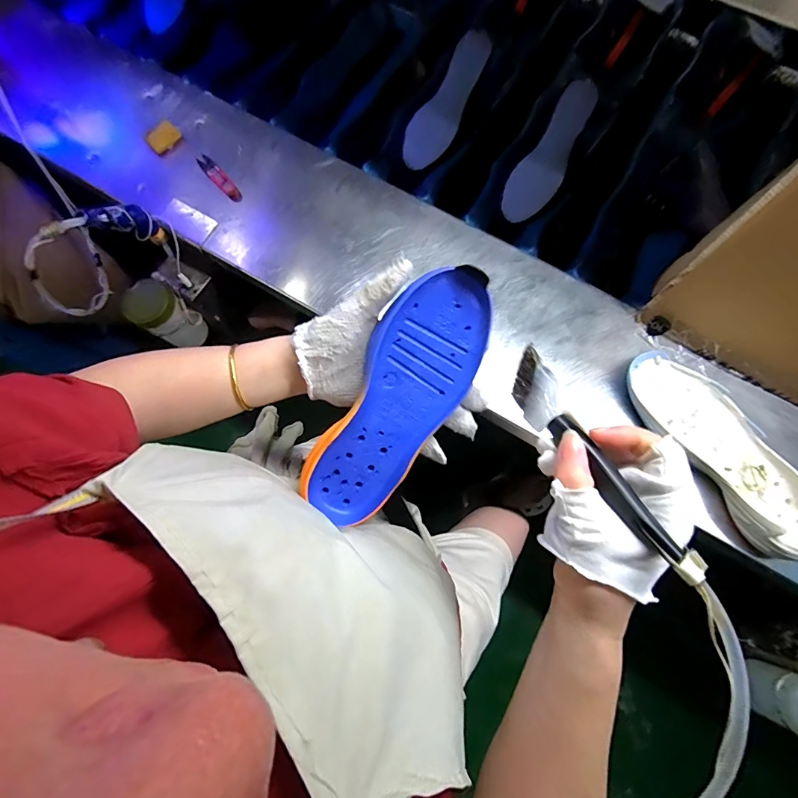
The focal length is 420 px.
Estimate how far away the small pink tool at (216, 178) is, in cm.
64.4
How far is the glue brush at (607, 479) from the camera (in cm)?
25.6
